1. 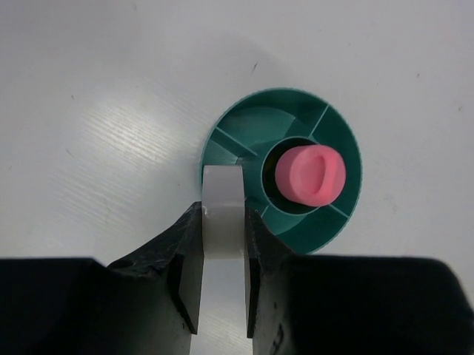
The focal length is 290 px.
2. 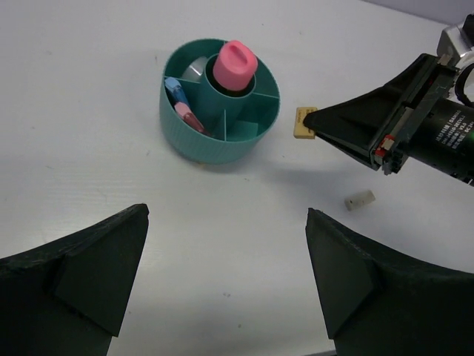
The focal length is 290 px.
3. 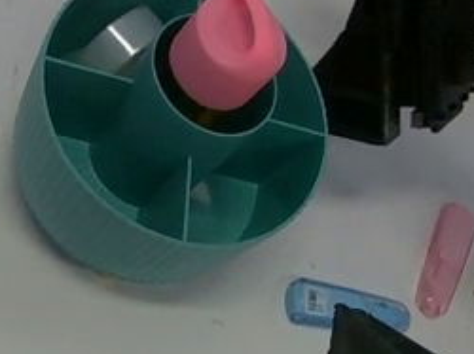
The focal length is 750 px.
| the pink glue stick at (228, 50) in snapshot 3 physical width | 5 centimetres |
